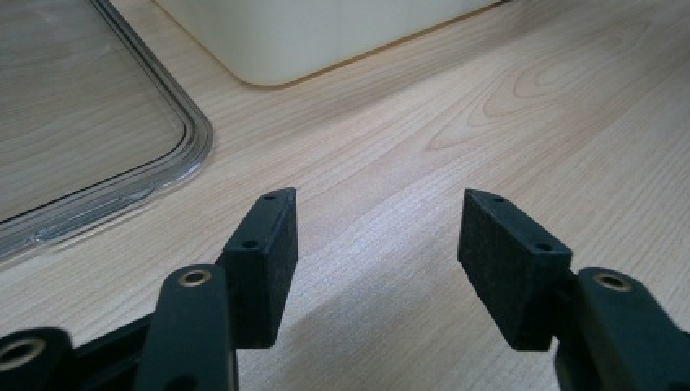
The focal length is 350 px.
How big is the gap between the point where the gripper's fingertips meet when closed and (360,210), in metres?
0.034

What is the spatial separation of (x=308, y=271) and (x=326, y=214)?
1.04 inches

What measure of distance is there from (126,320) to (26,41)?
8.61 inches

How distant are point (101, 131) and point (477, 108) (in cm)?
19.4

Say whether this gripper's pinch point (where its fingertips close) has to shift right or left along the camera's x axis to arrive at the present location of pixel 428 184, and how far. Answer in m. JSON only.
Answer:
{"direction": "right", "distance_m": 0.027}

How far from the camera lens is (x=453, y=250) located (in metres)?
0.135

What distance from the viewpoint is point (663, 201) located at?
15.5 cm

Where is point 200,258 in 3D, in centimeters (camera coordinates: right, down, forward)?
(-5.2, 2.3, 12.9)

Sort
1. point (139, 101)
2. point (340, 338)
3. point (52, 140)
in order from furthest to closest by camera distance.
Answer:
point (139, 101)
point (52, 140)
point (340, 338)

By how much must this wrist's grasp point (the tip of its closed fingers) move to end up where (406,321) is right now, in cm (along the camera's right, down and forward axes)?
(1.0, 3.5, 0.4)

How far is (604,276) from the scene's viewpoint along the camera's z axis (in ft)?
0.214

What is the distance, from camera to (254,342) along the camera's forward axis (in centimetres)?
7.4

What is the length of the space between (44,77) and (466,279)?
0.245 meters

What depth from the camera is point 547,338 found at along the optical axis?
72mm

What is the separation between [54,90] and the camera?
19.0 cm

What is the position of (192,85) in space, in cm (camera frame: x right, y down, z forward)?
(-8.5, -6.2, 19.9)

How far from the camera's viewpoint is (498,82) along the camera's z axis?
21.3cm

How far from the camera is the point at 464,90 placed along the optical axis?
206 mm

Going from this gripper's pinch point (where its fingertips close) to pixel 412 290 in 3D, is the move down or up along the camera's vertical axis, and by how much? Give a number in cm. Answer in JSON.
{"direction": "down", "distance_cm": 2.7}

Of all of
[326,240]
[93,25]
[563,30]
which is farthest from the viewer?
[563,30]

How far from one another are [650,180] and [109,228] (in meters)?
0.236

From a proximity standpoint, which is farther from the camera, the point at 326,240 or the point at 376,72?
the point at 376,72

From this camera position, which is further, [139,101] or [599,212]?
[139,101]

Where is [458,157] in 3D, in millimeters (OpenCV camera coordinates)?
(55, -18, 169)

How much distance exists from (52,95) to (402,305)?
0.209 m

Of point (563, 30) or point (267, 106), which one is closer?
point (267, 106)

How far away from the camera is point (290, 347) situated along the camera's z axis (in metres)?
0.110
